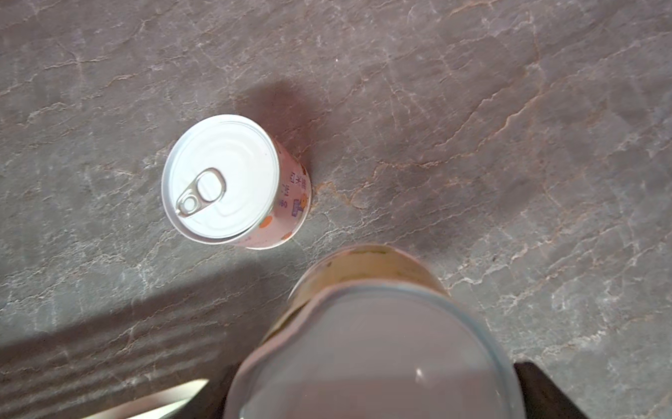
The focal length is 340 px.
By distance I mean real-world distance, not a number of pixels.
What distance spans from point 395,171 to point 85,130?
0.278 meters

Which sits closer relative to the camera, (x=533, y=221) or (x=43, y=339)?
(x=533, y=221)

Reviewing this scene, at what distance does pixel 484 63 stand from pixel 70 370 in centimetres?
38.5

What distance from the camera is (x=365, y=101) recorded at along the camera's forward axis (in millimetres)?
264

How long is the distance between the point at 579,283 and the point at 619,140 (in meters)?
0.099

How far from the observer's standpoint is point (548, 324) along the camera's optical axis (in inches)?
8.15

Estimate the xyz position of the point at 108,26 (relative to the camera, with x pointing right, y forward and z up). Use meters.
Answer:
(-0.213, 0.341, 0.164)

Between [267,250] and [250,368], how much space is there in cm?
18.7

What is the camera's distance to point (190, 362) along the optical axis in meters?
0.263

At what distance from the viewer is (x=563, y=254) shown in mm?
211

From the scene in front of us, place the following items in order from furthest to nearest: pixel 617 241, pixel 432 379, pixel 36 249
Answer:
pixel 36 249, pixel 617 241, pixel 432 379

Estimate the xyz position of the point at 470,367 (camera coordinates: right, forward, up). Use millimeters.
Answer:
(33, 79, -35)

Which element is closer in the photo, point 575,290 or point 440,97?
point 575,290

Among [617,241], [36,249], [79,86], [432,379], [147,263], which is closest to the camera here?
[432,379]

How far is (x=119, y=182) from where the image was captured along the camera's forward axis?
306 mm

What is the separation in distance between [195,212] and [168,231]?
8.8cm

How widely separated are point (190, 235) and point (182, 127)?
0.127m

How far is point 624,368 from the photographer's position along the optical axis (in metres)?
0.192

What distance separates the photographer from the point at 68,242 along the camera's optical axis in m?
0.308

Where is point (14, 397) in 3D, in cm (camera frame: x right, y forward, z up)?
(-24.0, 29.3, -13.2)

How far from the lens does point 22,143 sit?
13.33 inches

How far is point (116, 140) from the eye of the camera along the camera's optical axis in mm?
315

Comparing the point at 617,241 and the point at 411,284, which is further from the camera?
the point at 617,241
